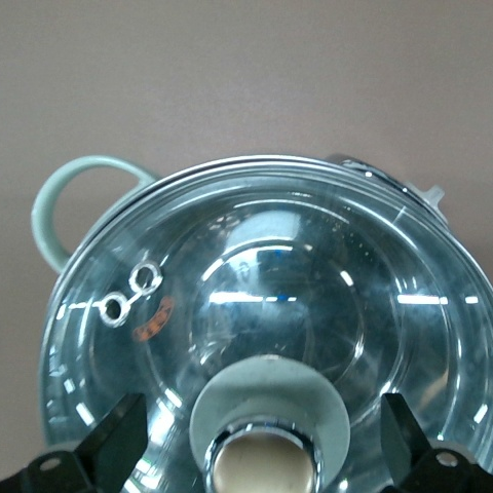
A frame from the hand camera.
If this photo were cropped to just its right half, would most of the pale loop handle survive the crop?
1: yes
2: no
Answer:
2
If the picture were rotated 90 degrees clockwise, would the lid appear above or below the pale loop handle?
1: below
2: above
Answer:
1
